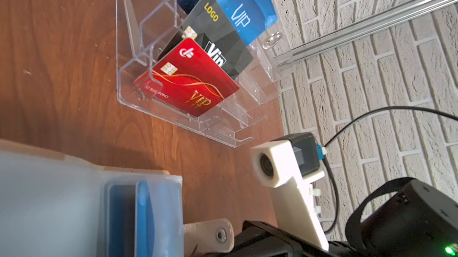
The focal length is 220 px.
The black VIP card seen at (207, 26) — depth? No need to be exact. The camera is 160mm from the black VIP card seen at (207, 26).
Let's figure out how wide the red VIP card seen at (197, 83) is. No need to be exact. 54mm wide.
